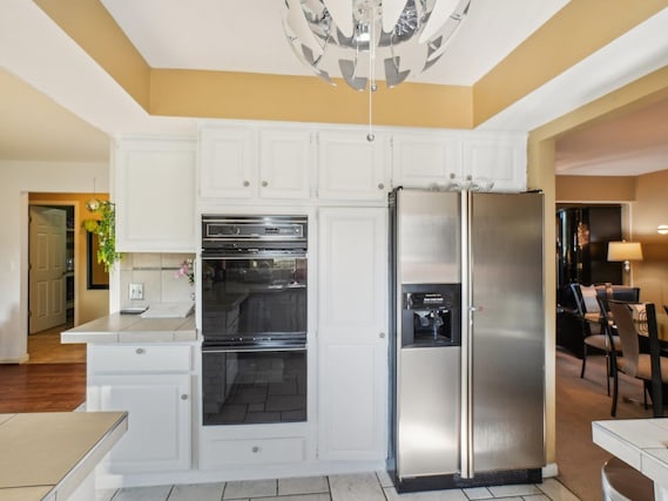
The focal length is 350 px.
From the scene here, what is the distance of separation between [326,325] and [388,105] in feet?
4.97

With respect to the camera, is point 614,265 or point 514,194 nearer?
point 514,194

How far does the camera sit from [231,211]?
220cm

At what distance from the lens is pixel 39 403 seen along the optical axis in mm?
3148

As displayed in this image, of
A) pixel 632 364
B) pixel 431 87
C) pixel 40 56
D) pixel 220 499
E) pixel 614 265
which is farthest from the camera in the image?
pixel 614 265

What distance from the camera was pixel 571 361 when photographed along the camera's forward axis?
15.6ft

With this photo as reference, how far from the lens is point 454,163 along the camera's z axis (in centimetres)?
245

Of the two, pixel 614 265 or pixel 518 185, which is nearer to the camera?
pixel 518 185

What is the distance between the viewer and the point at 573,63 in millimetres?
1642

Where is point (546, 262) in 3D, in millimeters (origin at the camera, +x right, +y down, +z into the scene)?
(1388, 77, 2363)

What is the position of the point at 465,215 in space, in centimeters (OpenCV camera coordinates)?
(79, -21, 216)

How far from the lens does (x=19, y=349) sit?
13.5ft

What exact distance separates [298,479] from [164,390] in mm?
1018

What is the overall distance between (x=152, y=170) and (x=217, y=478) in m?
2.08

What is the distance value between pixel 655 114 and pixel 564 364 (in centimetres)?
309

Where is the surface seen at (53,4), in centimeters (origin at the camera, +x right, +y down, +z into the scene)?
(-104, -91, 125)

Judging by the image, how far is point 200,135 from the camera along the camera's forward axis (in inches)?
87.0

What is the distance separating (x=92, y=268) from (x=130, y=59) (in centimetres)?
525

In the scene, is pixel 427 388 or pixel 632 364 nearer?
pixel 427 388

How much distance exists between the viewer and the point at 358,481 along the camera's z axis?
2.23 m

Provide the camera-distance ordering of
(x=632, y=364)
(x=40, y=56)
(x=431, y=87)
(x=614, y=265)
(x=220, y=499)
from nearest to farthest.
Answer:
1. (x=40, y=56)
2. (x=220, y=499)
3. (x=431, y=87)
4. (x=632, y=364)
5. (x=614, y=265)

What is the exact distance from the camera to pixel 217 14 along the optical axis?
1697 millimetres

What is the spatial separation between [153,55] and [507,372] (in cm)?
287
